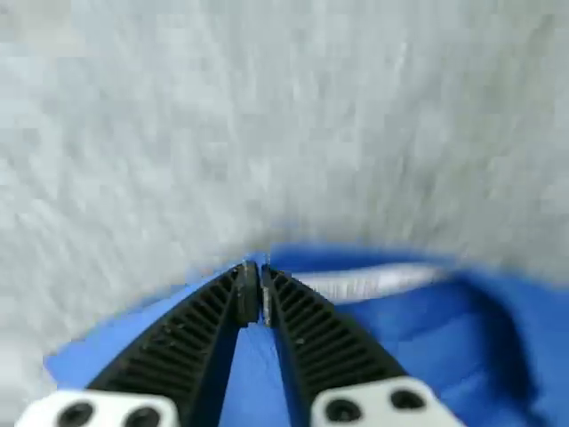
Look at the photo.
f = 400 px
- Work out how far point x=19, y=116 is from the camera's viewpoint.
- 0.135 m.
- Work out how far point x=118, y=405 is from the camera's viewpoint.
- 0.072 m.
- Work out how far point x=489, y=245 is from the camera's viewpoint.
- 0.166 m.
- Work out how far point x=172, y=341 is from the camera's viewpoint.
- 0.092 m.
